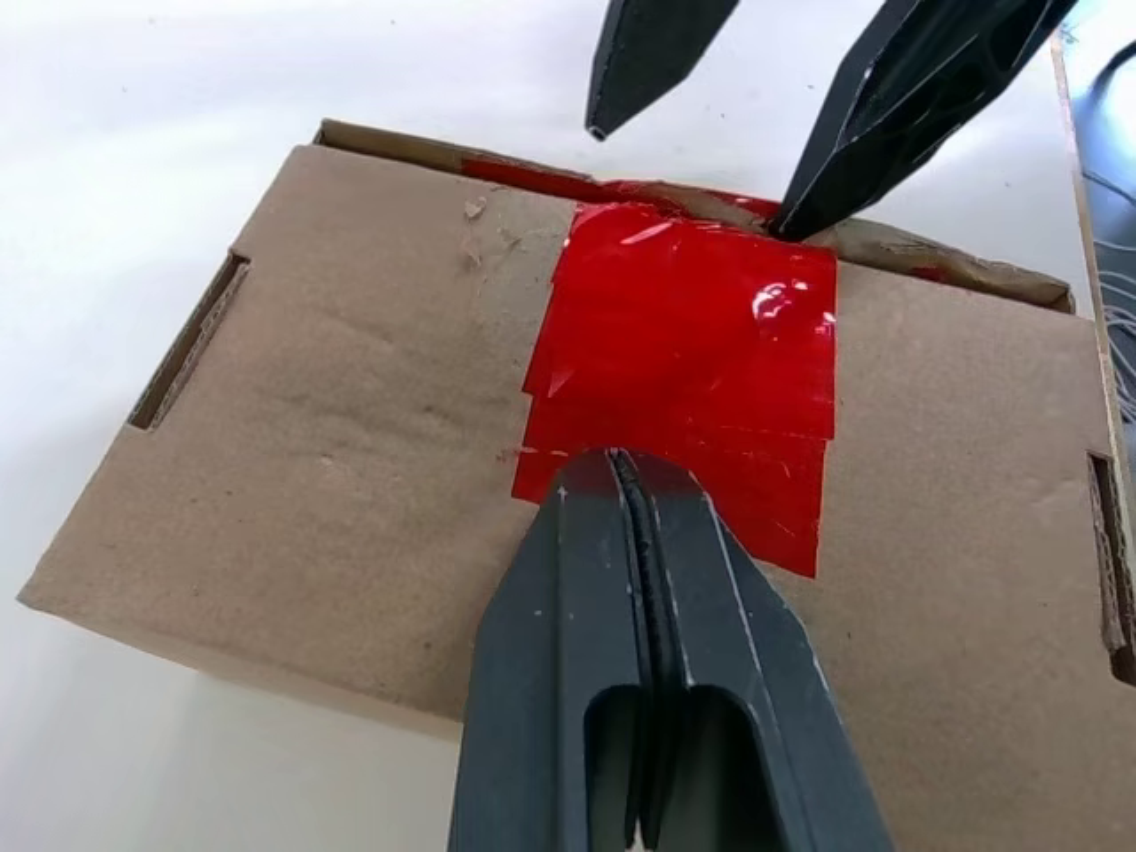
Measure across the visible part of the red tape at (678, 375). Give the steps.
Real size ≈ 4.9 cm
Opposite edges: (538, 338), (835, 418)
Apparent size = √((835 − 538)² + (418 − 338)²) = 308 px
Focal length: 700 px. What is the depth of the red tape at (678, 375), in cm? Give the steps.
Distance = focal length × real size ÷ apparent size = 700 × 4.9 ÷ 308 = 11.1 cm
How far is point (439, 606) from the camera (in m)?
0.094
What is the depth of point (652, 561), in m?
0.071
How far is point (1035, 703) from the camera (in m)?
0.089
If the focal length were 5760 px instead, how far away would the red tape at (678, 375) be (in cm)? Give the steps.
Distance = focal length × real size ÷ apparent size = 5760 × 4.9 ÷ 308 = 91.6 cm
